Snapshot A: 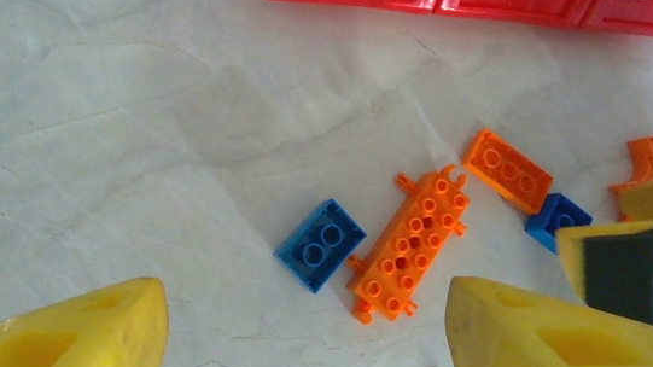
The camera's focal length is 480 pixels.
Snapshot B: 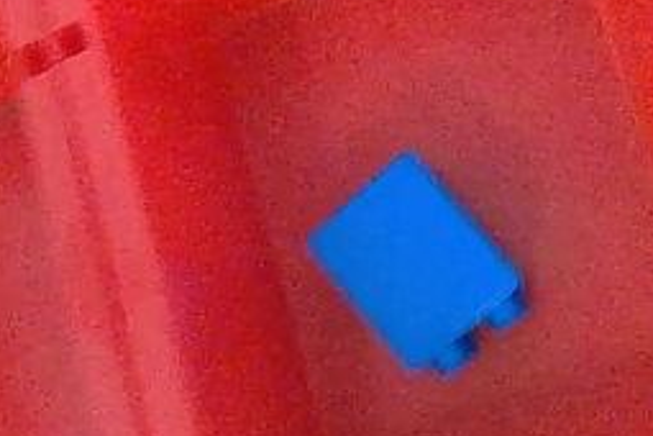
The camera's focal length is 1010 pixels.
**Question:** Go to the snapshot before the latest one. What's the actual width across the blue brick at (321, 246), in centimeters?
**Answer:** ~4.8 centimetres

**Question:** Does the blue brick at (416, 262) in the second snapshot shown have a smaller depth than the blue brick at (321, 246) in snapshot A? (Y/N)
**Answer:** Y

